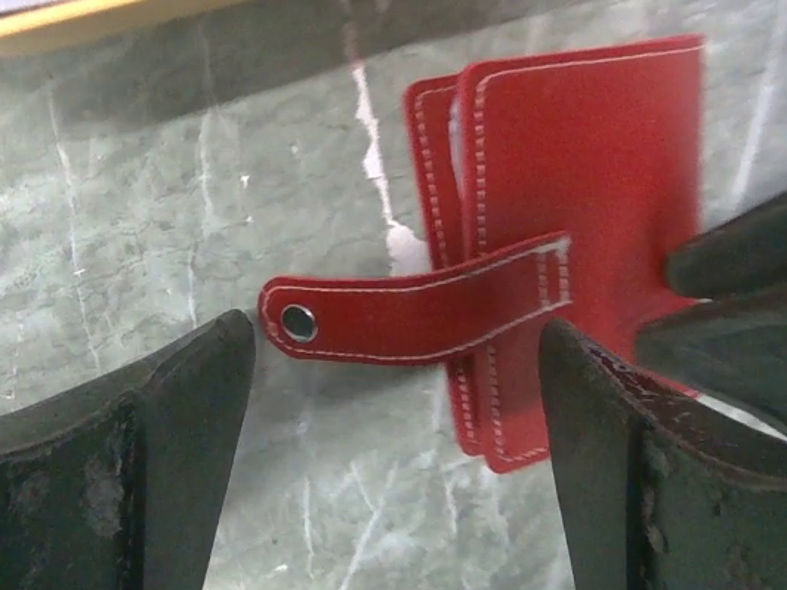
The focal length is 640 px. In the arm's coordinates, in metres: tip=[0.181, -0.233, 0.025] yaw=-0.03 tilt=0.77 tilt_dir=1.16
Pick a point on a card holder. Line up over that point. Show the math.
Card holder: pixel (554, 136)
Spot straight below the gripper: (392, 325)
Offset right in the image ≈ 0.041 m
Offset up in the image ≈ 0.043 m
Image right, in the arm's axes = (cos(yaw), sin(yaw)) = (cos(-0.03), sin(-0.03)) = (1.000, -0.030)
Image up, in the arm's axes = (-sin(yaw), cos(yaw)) = (0.030, 1.000)
Move = offset right × image right + offset up × image up = 0.041 × (1.000, -0.030) + 0.043 × (0.030, 1.000) = (0.042, 0.042) m
New position = tip + move = (0.181, -0.233) + (0.042, 0.042) = (0.223, -0.191) m
Distance to move = √(0.042² + 0.042²) = 0.059 m
Lined up already (within 0.02 m)? 0.059 ≥ 0.02, so no
